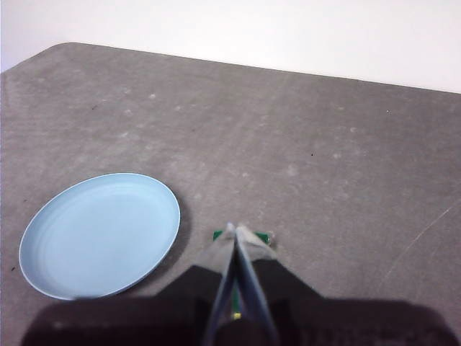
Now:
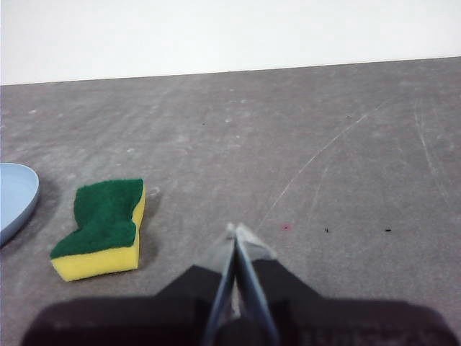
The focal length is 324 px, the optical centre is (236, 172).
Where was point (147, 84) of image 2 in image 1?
[254, 80]
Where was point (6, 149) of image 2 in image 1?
[138, 144]
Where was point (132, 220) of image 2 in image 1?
hidden
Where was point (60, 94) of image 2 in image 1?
[174, 76]
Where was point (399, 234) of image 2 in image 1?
out of view
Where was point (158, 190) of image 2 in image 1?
[273, 235]
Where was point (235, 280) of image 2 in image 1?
on the gripper
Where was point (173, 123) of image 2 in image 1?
[283, 147]
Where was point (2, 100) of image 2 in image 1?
[121, 71]
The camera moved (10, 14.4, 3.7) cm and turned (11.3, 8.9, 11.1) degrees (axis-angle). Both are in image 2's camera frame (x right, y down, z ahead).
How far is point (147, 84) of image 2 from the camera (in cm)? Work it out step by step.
Match in image 1: (254, 80)
Lens distortion: small
Corrected for the turn = (254, 80) rotated by (-11.3, -8.9, -11.1) degrees = (192, 149)
Shift in y = 149 − 84 = 65 px
Pixels from centre = 149 − 172 = -23 px
Depth = (focal length × move down − pixels from centre × move ahead) / shift = (324 × 14.4 − (-23) × 3.7) / 65 = (4665.6 − (-85.1)) / 65 = 4750.7 / 65 = 73.1 cm
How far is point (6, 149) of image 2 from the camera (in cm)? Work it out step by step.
Match in image 1: (138, 144)
Lens distortion: small
Corrected for the turn = (138, 144) rotated by (-11.3, -8.9, -11.1) degrees = (81, 234)
Shift in y = 234 − 149 = 85 px
Pixels from centre = 234 − 172 = 62 px
Depth = (focal length × move down − pixels from centre × move ahead) / shift = (324 × 14.4 − 62 × 3.7) / 85 = (4665.6 − 229.4) / 85 = 4436.2 / 85 = 52.2 cm
